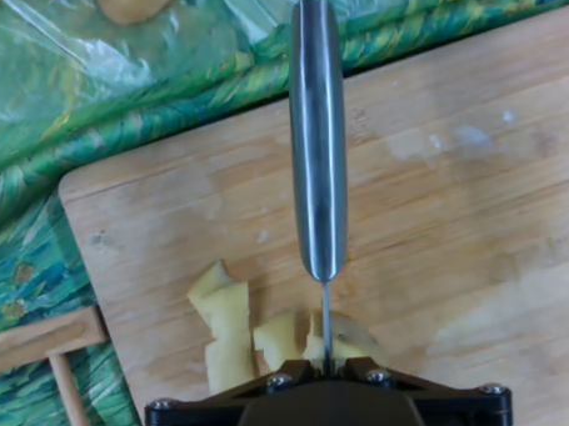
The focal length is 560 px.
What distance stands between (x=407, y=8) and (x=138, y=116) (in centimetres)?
17.1

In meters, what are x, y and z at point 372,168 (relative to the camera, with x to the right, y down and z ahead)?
(0.054, -0.028, 0.267)

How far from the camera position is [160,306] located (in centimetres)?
28.4

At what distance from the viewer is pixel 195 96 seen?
0.269 meters

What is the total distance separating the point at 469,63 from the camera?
10.14 inches

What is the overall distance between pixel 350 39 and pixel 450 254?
0.142 m

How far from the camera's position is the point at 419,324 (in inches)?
10.44

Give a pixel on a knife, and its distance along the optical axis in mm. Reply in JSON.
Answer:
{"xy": [318, 138], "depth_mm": 138}

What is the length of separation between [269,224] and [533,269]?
0.534 ft

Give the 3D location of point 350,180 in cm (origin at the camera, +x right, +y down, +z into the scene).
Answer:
(4.1, -2.0, 26.9)

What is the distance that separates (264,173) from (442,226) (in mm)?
112

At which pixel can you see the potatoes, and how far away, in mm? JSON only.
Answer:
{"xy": [256, 341], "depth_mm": 267}

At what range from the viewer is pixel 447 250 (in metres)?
0.262

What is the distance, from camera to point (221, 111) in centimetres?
27.2

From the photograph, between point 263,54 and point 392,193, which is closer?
point 392,193

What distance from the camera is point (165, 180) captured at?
0.925 feet

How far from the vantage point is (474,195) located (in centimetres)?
25.9
